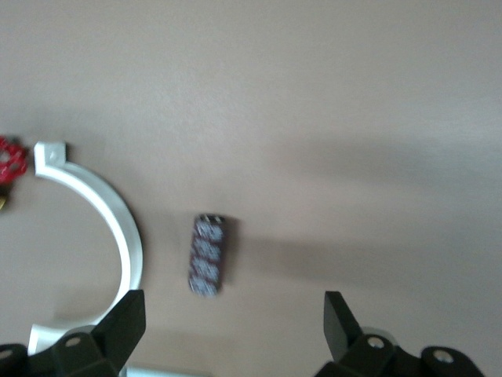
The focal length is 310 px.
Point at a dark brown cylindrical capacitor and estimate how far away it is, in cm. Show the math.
Location: (209, 227)
Edge pixels: (191, 253), (223, 256)
Apparent size = sqrt((223 - 191)^2 + (256 - 253)^2) = 32 px
True size: about 2.6 cm
Depth = focal length * true size / apparent size = 310 * 2.6 / 32 = 25.2 cm
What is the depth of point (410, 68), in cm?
22.0
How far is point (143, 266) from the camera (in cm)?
27.9
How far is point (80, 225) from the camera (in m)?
0.280
